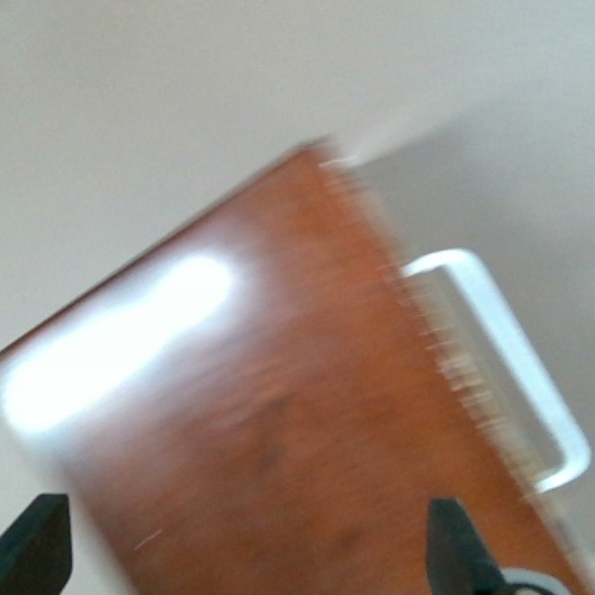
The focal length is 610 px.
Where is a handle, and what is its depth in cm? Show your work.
Pixel: (517, 378)
Edge pixels: (435, 253), (572, 479)
Apparent size = √((572 - 435)² + (479 - 253)²) = 264 px
Physical size ≈ 23.2 cm
Depth = focal length × physical size / apparent size = 610 × 23.2 / 264 = 53.6 cm
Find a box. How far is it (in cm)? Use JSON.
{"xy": [252, 436], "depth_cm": 35.5}
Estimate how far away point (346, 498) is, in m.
0.348
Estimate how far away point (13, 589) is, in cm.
12.0
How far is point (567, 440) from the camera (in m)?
0.526
